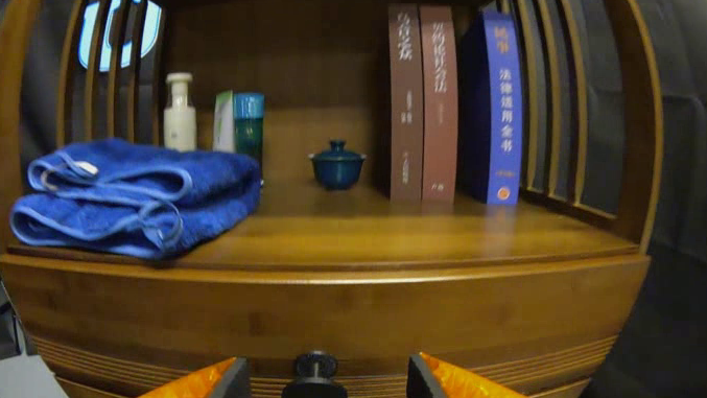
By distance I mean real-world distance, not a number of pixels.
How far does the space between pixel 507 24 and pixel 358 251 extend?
353 mm

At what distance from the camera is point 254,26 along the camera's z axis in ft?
1.55

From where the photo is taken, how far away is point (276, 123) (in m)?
0.51

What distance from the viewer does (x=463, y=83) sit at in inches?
16.57

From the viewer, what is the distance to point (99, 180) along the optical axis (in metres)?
0.21

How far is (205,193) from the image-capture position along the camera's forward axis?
8.82 inches

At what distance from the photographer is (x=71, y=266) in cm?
16.6

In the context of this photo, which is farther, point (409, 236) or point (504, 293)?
point (409, 236)

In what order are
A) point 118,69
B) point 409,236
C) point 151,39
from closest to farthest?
point 409,236 → point 118,69 → point 151,39

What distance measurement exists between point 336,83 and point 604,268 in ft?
1.49

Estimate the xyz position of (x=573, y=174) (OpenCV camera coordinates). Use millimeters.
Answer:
(232, -34, 307)

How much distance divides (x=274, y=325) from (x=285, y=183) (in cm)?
33.4

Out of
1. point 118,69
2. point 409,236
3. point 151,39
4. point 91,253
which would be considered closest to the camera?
point 91,253

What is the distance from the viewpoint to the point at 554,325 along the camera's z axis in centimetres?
19.9

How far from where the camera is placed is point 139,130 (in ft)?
1.40

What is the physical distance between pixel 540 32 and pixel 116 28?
53.3 cm

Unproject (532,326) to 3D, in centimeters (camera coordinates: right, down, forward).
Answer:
(12.5, 9.6, 19.7)

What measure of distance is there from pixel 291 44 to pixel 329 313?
47.6cm

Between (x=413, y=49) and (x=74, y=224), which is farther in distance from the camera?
(x=413, y=49)

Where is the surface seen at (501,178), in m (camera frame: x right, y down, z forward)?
(0.170, -0.030, 0.368)

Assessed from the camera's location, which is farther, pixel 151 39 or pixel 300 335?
pixel 151 39

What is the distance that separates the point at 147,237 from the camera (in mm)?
180

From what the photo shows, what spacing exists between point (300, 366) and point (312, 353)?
1.2cm
